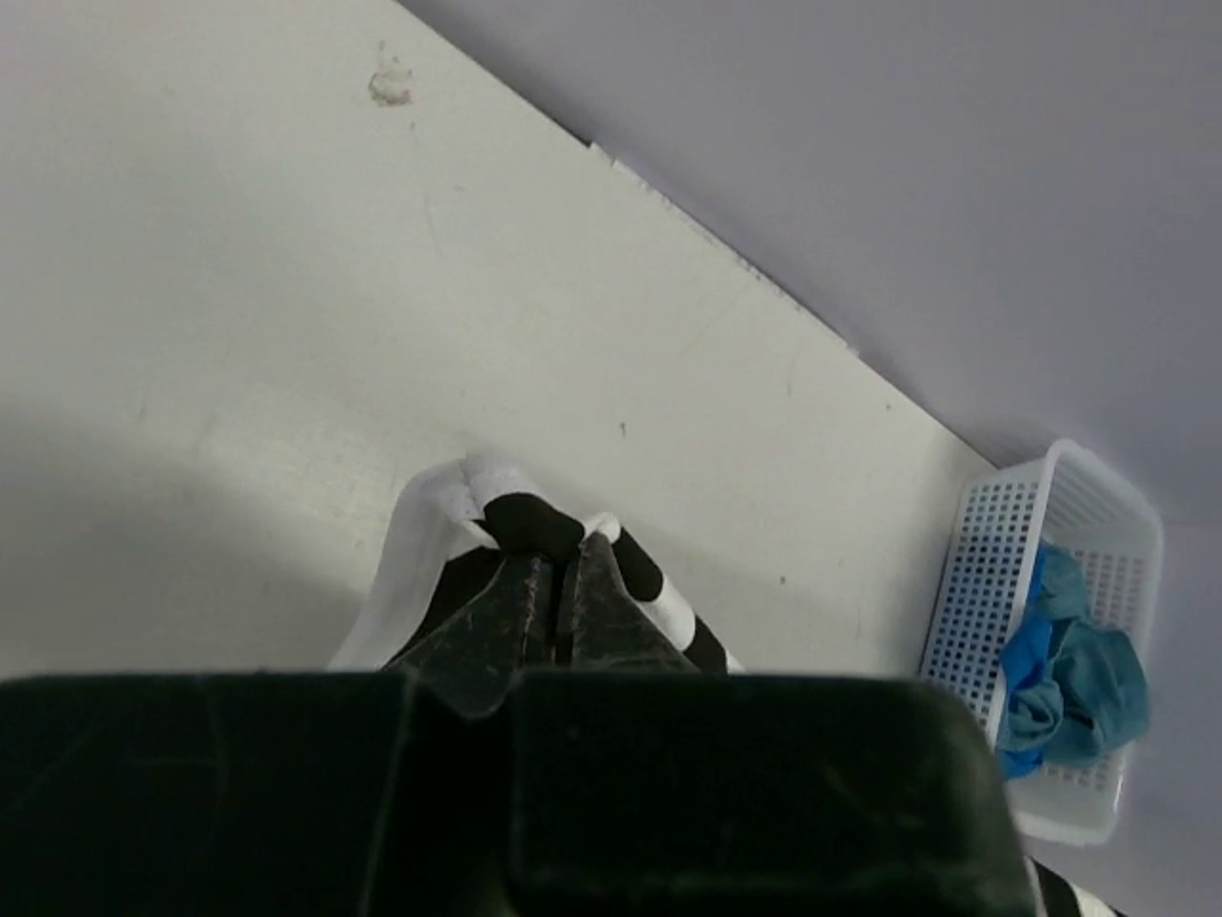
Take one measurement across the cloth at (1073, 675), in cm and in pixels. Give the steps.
True size ≈ 21.9 cm
Edges: (1073, 558), (1073, 767)
Apparent size = 767 - 558 = 209 px
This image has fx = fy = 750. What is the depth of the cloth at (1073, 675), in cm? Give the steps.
Depth = focal length × true size / apparent size = 750 × 21.9 / 209 = 78.6 cm
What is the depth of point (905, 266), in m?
0.555
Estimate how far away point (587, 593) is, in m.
0.107
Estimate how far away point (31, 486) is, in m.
0.366
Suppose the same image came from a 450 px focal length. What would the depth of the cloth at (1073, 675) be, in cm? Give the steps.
Depth = focal length × true size / apparent size = 450 × 21.9 / 209 = 47.2 cm
